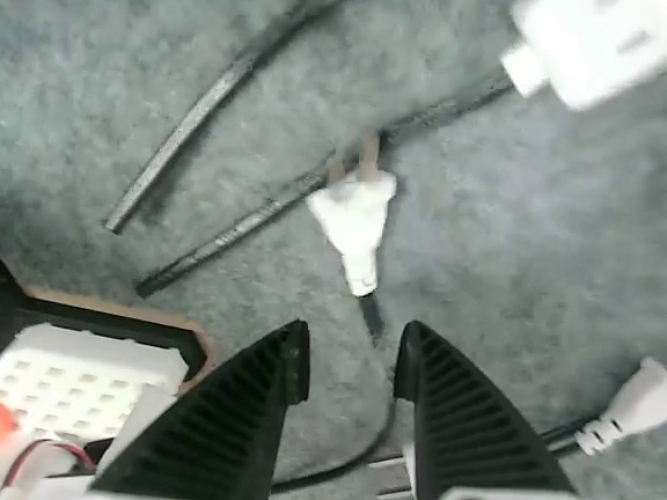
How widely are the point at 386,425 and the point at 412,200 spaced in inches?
3.60

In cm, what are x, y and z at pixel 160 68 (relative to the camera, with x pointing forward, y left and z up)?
(14.8, 4.8, 5.0)

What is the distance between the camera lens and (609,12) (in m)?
0.114

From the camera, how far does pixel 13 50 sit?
0.150 m

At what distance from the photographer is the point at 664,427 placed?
18.8cm

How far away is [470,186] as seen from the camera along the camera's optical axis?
154 mm

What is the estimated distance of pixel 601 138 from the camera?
145 millimetres

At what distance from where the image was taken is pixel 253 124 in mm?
152

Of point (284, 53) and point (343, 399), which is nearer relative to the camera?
point (284, 53)

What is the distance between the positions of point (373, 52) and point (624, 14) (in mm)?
60

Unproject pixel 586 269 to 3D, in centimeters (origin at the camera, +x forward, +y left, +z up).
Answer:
(16.3, -8.0, -0.6)

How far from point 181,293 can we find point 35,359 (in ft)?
0.165

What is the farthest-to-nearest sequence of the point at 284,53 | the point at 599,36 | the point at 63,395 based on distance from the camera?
the point at 63,395, the point at 284,53, the point at 599,36

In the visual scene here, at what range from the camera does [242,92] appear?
14.8cm

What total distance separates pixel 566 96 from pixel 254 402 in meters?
0.102

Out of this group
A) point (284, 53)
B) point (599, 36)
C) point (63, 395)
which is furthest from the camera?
point (63, 395)

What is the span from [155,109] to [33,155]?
43 millimetres

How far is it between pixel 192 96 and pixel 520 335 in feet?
0.421

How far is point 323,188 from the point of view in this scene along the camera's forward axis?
15.7 cm

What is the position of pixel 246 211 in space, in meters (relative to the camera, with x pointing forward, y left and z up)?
(0.164, 0.027, 0.012)

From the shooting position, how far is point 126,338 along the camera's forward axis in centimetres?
18.5

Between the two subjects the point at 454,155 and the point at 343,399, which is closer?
the point at 454,155
